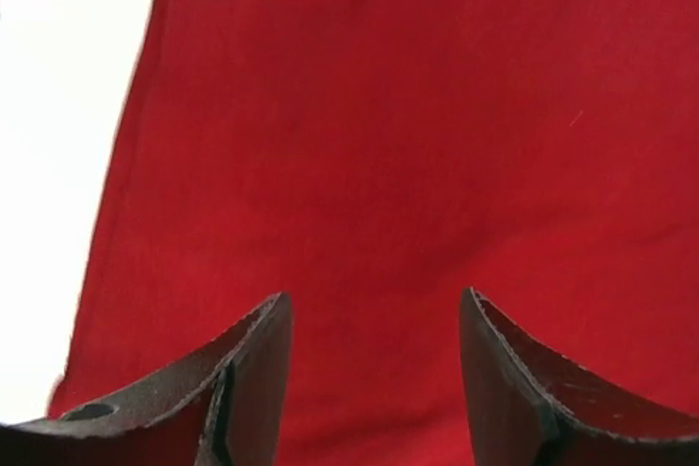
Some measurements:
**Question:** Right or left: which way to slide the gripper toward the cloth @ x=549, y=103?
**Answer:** Right.

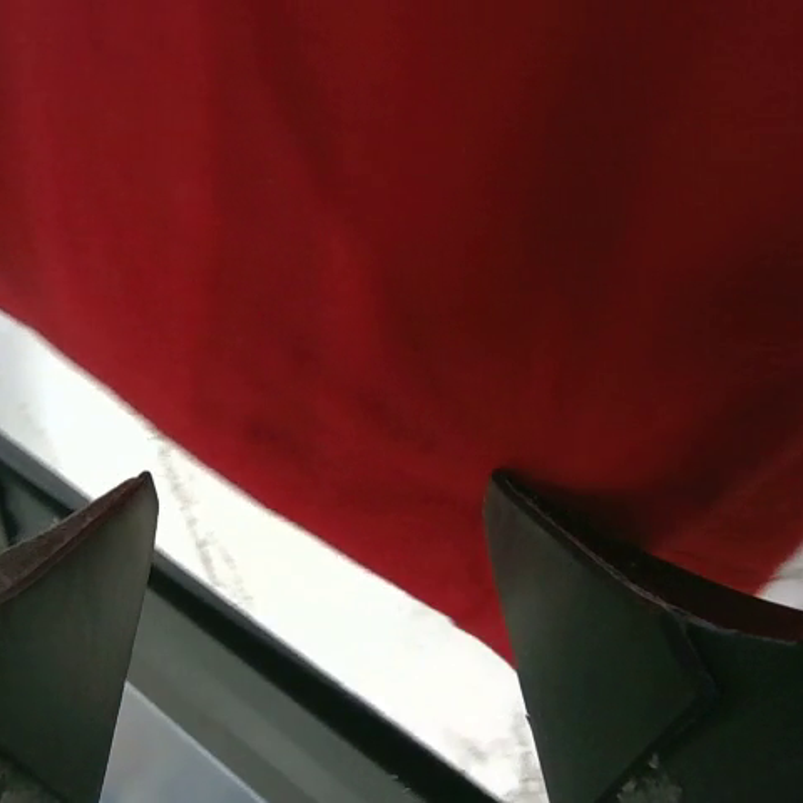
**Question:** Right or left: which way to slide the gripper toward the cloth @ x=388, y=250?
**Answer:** Right.

